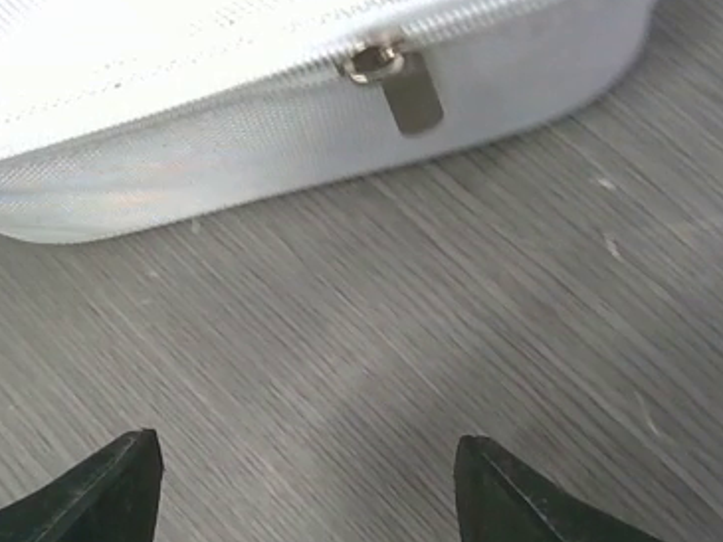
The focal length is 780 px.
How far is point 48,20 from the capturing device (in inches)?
6.37

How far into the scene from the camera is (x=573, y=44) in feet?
0.607

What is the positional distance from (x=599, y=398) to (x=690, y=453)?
2.8 centimetres

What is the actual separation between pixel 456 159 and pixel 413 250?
2.9cm

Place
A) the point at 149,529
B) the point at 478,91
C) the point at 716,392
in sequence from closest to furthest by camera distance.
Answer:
1. the point at 149,529
2. the point at 478,91
3. the point at 716,392

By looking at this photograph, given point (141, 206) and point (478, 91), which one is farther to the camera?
point (141, 206)

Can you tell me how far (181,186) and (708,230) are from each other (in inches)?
5.66

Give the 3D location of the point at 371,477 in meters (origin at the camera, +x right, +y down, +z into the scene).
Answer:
(0.003, 0.062, 0.227)

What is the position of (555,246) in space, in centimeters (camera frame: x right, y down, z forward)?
(5.5, -0.7, 22.7)

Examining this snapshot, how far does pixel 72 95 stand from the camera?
15.9 cm

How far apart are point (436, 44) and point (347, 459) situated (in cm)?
12.4

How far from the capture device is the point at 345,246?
0.238 metres

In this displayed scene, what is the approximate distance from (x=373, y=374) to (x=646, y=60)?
0.118 meters

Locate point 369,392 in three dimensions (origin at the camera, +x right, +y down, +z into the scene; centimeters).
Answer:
(0.2, 3.7, 23.1)

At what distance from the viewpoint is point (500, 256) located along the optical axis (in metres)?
0.229

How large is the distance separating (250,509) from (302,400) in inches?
1.48

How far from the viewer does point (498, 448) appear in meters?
0.131

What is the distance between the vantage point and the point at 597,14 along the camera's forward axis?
176 mm

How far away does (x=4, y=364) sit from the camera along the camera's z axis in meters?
0.253

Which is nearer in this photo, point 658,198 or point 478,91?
point 478,91

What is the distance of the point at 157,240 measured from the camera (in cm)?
24.9

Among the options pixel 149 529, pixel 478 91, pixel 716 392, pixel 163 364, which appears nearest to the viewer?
pixel 149 529

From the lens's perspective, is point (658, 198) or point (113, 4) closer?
point (113, 4)
